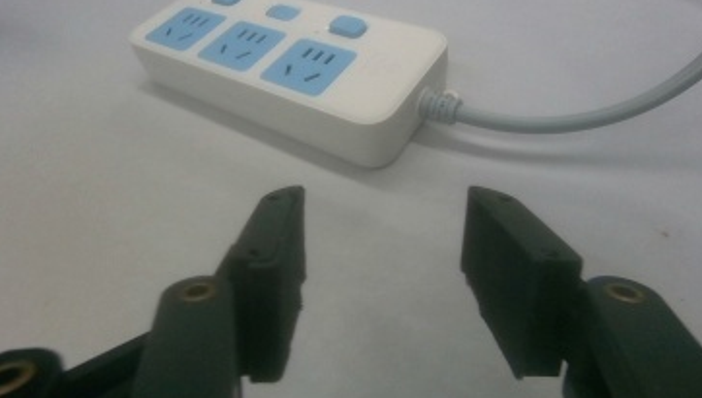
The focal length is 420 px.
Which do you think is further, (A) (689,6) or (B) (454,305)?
(A) (689,6)

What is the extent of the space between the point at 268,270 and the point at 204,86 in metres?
0.17

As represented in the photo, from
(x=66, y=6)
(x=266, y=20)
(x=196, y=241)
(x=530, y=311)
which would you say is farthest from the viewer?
(x=66, y=6)

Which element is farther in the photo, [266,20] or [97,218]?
[266,20]

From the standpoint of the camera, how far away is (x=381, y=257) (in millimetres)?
165

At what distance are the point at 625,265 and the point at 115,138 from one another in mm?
242

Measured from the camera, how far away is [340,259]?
0.17 metres

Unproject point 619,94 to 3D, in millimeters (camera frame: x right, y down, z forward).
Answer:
(129, -50, 201)

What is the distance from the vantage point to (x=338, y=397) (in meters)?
0.14

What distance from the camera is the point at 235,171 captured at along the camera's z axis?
0.20m

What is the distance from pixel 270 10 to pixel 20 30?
21.7 centimetres

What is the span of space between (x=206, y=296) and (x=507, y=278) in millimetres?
54

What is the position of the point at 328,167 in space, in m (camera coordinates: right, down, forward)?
(-0.010, -0.014, 0.194)

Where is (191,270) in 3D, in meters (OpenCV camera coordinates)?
(-0.065, 0.029, 0.171)

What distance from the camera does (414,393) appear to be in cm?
13.6

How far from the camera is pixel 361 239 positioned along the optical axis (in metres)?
0.17

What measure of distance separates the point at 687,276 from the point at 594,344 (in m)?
0.12

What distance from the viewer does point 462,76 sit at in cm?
22.1

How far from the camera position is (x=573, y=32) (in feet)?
0.76

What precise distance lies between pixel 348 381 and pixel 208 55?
0.16m

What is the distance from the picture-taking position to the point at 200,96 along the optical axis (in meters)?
0.22

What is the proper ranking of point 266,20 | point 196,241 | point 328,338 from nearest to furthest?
point 328,338 < point 196,241 < point 266,20

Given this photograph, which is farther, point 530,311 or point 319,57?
point 319,57
